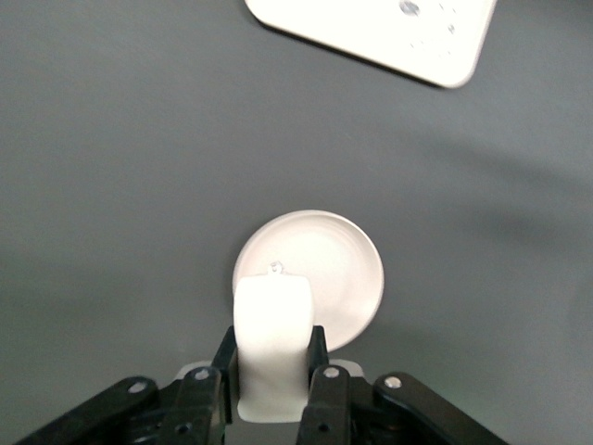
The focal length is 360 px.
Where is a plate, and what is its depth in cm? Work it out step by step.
Location: (318, 245)
Edges: (255, 233), (377, 309)
Apparent span = √((377 − 255)² + (309 − 233)²) = 144 px
Physical span ≈ 19.9 cm
Depth = focal length × physical span / apparent span = 360 × 19.9 / 144 = 49.7 cm
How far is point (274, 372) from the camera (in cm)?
14.8
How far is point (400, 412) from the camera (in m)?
0.100
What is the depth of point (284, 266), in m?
0.478
